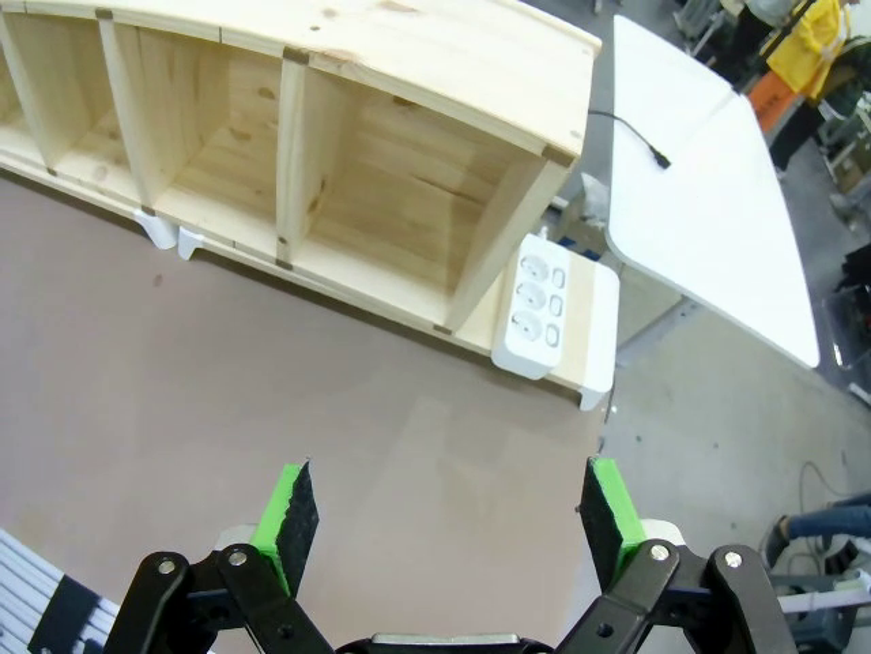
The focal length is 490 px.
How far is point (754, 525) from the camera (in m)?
1.66
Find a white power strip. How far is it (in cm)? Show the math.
Position in the image: (531, 333)
Edges: (502, 301), (565, 313)
Size in pixels = sqrt((565 - 502)^2 + (313 - 301)^2) = 64 px
Physical size: about 7.6 cm
Distance = focal length * physical size / size in pixels = 490 * 7.6 / 64 = 58.2 cm
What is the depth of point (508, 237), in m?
0.39
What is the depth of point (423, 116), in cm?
51.6
